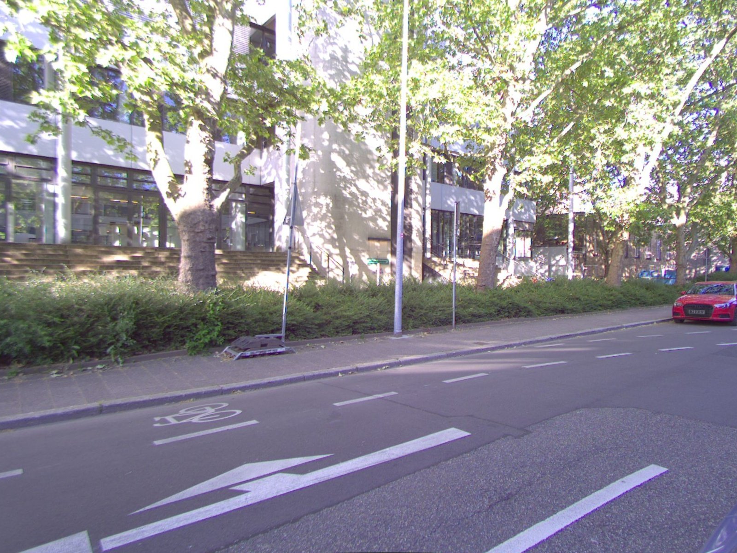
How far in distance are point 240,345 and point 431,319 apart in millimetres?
5252

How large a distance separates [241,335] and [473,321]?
6.64 metres

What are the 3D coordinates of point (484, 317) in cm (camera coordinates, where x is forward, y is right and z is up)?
(1277, 327, -112)

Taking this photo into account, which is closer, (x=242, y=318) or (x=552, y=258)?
(x=242, y=318)

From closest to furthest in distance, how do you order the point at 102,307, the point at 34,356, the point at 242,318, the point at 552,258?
the point at 34,356 → the point at 102,307 → the point at 242,318 → the point at 552,258

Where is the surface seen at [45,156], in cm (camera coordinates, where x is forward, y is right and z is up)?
(1746, -1197, 429)

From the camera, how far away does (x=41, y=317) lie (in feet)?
22.7

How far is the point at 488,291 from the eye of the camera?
44.6 feet

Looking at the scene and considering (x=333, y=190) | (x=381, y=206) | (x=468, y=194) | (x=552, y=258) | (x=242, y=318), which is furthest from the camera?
(x=552, y=258)

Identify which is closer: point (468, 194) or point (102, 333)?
point (102, 333)

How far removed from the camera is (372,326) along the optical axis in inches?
413

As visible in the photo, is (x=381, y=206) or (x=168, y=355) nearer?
(x=168, y=355)

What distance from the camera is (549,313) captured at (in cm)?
1487

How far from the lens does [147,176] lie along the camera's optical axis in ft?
78.2

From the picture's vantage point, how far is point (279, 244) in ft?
67.8

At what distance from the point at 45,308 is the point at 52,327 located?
0.40m

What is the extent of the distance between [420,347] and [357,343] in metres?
1.28

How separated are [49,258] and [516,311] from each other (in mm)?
13611

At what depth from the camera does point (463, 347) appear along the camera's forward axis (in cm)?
934

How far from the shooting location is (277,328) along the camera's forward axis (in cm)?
902

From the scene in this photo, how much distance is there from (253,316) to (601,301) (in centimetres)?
1380

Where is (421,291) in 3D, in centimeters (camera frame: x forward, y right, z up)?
(1275, 150, -38)

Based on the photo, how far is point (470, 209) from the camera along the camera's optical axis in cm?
3173
